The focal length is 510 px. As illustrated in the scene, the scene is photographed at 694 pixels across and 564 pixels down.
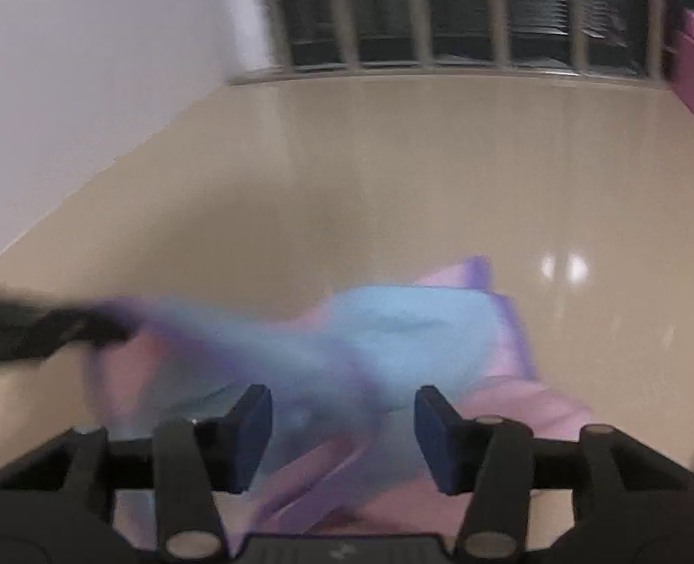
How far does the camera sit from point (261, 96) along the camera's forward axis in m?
0.837

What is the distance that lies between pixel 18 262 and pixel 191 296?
273 mm

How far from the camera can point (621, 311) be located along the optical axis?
31.5cm

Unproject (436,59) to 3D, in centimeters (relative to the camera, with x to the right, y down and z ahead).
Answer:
(15.7, -38.8, 82.5)

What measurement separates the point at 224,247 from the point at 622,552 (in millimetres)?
428

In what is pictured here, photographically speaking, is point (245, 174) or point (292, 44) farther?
point (292, 44)

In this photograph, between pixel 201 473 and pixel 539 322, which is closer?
pixel 201 473

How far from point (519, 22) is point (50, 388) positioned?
84.2cm

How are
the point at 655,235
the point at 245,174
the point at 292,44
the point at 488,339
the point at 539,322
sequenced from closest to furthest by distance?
the point at 488,339, the point at 539,322, the point at 655,235, the point at 245,174, the point at 292,44

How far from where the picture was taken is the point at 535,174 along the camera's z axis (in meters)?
0.485

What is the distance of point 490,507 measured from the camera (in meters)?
0.065

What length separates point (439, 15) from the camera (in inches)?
30.94

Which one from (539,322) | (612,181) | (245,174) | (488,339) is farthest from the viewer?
(245,174)

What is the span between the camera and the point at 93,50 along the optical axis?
2.040 feet

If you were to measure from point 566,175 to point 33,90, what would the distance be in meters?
0.648

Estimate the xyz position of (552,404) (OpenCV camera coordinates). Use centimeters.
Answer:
(9.3, 5.6, 21.4)

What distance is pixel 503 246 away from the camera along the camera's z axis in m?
0.394

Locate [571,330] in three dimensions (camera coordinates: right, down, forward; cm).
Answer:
(14.6, 3.2, 31.0)

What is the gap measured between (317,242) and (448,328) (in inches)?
7.00

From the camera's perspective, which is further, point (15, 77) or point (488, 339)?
point (15, 77)

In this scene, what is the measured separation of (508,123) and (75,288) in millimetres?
529

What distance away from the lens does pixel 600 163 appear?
1.608 ft

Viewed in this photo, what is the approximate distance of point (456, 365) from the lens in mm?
268
